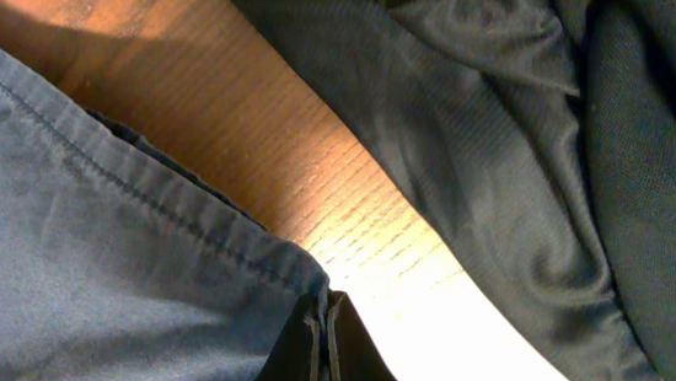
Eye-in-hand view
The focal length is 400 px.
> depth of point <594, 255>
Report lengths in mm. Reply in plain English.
The distance from the camera to point <594, 255> is 150 mm.
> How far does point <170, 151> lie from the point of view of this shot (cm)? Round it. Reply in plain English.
The estimated depth of point <170, 151> from the camera is 17 cm.
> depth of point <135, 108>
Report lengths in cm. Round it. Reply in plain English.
From where the picture was taken, point <135, 108> is about 17 cm away.
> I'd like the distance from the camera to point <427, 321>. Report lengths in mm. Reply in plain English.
Looking through the camera, point <427, 321> is about 188 mm away.
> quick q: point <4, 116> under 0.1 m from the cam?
nope
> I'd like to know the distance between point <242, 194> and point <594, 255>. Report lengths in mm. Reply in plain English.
A string stretched from point <242, 194> to point <594, 255> would measure 141 mm.
